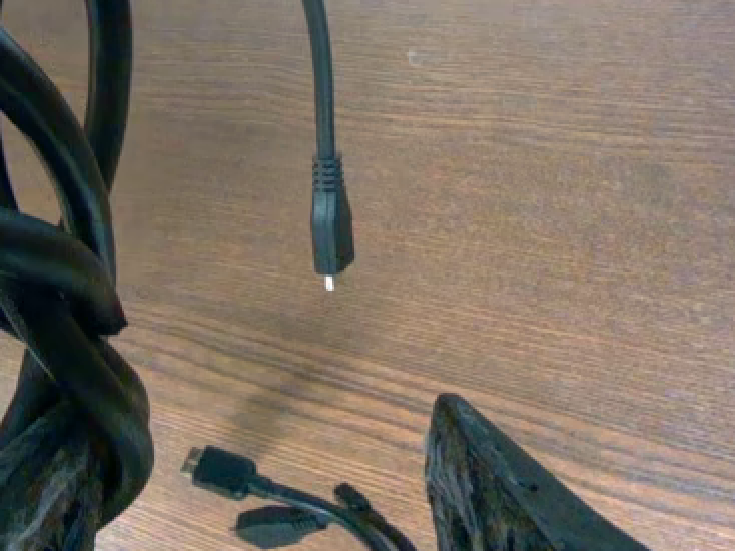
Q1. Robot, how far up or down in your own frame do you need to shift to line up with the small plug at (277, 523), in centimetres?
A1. Down 20.1 cm

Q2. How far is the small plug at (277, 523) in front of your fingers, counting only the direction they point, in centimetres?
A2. ~14.4 cm

